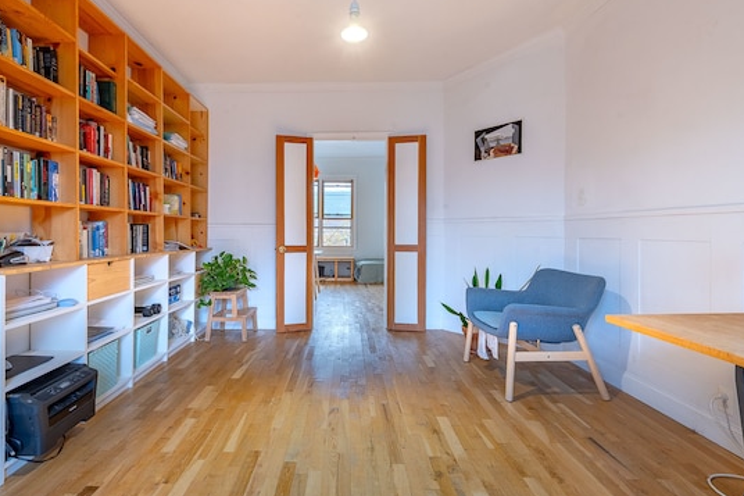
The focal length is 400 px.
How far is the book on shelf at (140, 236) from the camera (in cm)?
295.5
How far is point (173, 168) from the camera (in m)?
3.642
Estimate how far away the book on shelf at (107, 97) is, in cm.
259.4
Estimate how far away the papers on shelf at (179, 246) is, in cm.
351.4
